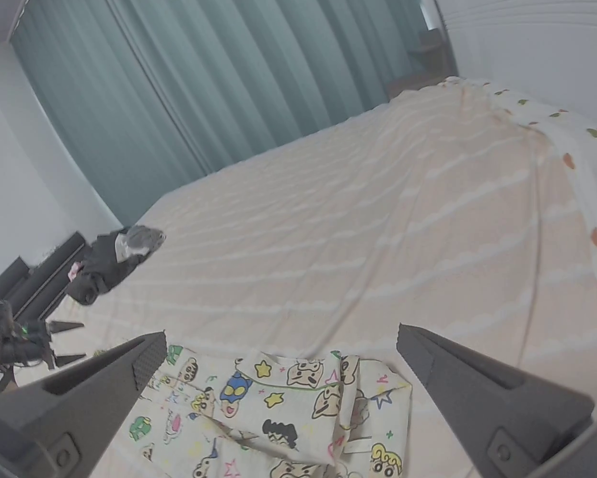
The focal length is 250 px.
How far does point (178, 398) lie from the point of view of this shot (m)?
0.310 m
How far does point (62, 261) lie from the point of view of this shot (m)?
1.857 m
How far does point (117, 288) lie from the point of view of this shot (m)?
0.777 m
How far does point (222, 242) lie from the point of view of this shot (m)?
0.703 m
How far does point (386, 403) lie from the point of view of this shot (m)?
0.240 m
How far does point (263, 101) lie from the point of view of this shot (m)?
1.430 m
